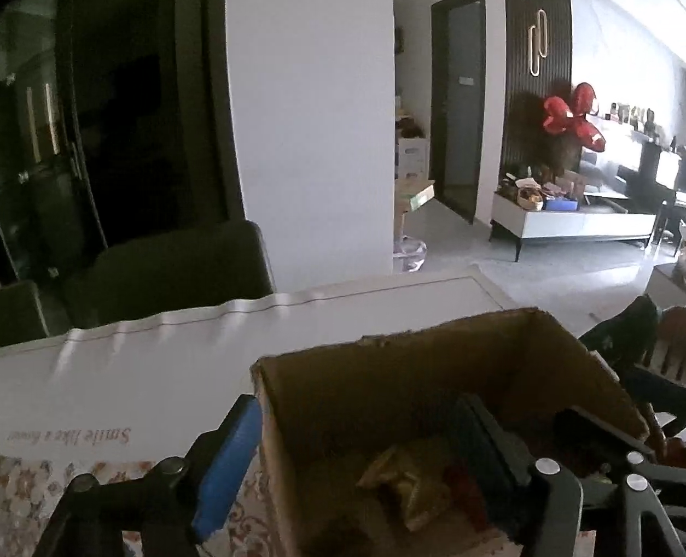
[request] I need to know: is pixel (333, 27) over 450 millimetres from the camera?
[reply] Yep
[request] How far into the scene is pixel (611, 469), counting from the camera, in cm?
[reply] Approx. 8.0 centimetres
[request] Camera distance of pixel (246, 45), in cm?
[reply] Approx. 91.5 centimetres
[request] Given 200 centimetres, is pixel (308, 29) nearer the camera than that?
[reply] Yep
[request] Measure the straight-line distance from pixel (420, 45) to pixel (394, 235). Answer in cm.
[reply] Approx. 249.6 centimetres
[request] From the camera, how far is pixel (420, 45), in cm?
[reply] Approx. 284.6 centimetres
